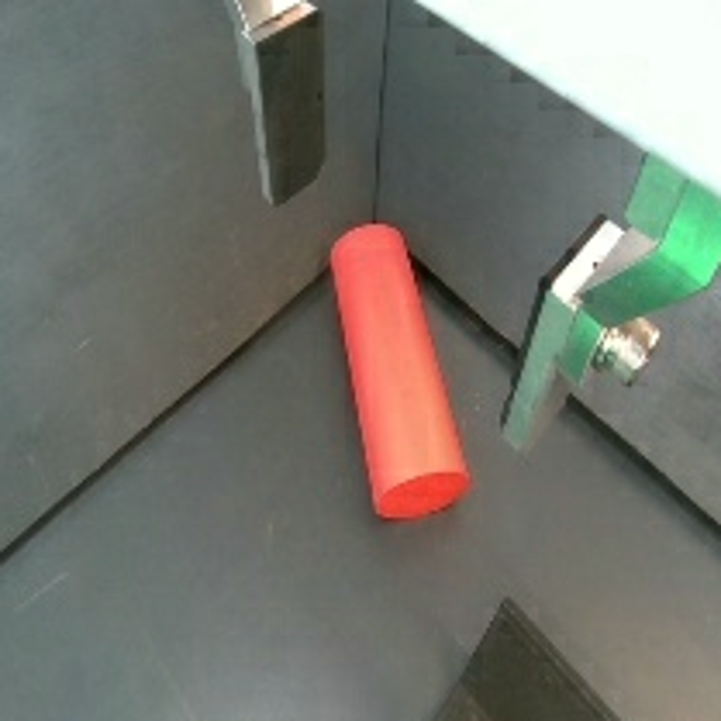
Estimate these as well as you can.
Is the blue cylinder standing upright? The cylinder is red rather than blue, and it is lying on its side.
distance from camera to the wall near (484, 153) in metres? About 0.37 meters.
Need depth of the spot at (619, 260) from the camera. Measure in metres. Roughly 0.10 meters.
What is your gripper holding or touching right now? Nothing; its fingers are apart and empty.
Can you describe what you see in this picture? A red cylinder lies on a dark grey surface in the corner of a bin with dark walls, with gripper fingers visible above it, one of them attached to a green-tinted bracket with a metal bolt.
